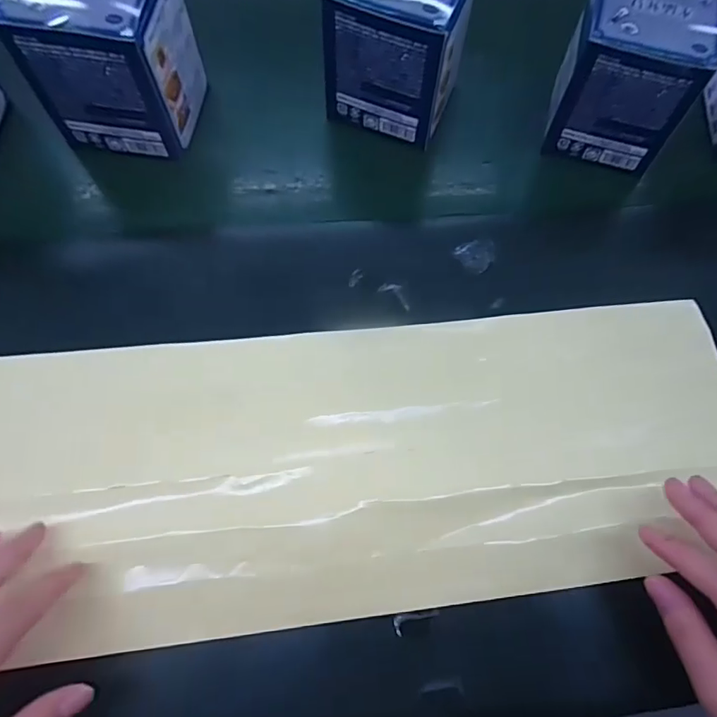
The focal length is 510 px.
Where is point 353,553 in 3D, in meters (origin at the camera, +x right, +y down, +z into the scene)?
(-0.002, 0.116, 0.298)

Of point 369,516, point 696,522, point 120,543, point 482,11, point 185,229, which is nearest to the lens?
point 696,522

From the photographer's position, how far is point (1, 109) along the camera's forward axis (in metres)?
0.39

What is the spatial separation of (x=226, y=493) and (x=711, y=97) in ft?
1.55

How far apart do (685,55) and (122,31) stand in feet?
1.08

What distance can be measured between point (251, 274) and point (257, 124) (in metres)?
0.15

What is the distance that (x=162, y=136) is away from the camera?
14.08 inches

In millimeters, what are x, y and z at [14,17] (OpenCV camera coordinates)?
(-188, -187, 298)

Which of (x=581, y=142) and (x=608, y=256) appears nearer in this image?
(x=581, y=142)

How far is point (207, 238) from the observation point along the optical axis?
1.689ft

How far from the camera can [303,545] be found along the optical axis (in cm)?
29.5

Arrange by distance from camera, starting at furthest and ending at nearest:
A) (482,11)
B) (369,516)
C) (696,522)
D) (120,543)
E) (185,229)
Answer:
(185,229) > (482,11) > (369,516) > (120,543) > (696,522)

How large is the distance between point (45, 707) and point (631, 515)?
0.968 ft

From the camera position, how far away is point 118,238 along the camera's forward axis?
0.47m

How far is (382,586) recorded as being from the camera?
11.51 inches

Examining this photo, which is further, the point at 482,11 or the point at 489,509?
the point at 482,11

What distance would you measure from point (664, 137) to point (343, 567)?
0.36m

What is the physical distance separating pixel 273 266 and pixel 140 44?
26.2 centimetres

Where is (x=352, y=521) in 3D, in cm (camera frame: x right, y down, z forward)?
(-0.3, 9.8, 30.3)

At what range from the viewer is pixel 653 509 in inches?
10.62

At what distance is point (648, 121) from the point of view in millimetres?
338

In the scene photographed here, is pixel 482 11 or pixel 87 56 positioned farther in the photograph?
pixel 482 11

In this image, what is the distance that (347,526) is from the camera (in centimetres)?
30.2
